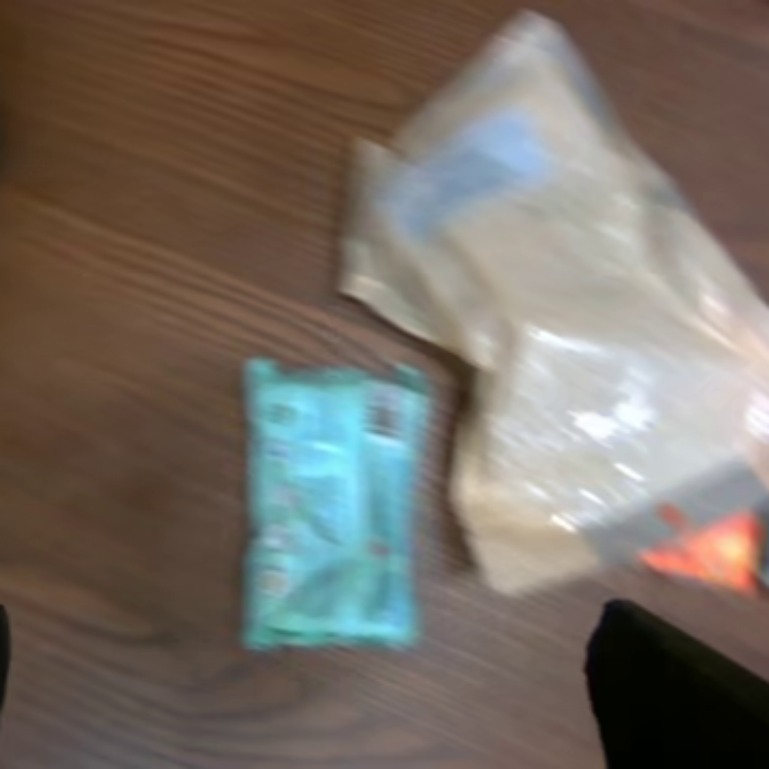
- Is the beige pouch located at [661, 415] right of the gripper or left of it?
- To center on the beige pouch located at [661, 415], the arm must translate right.
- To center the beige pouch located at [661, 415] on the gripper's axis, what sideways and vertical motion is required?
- To center the beige pouch located at [661, 415] on the tool axis, the gripper moves 0.145 m to the right and 0.057 m down.
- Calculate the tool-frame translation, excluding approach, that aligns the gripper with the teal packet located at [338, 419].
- The alignment correction needed for the teal packet located at [338, 419] in the gripper's own frame is 0.021 m to the right and 0.074 m down.
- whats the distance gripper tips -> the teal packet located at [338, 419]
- The teal packet located at [338, 419] is located 0.209 m from the end effector's fingertips.
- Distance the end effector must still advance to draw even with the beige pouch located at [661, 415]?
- The forward offset of the beige pouch located at [661, 415] from the gripper's fingertips along the gripper's axis is 0.168 m.
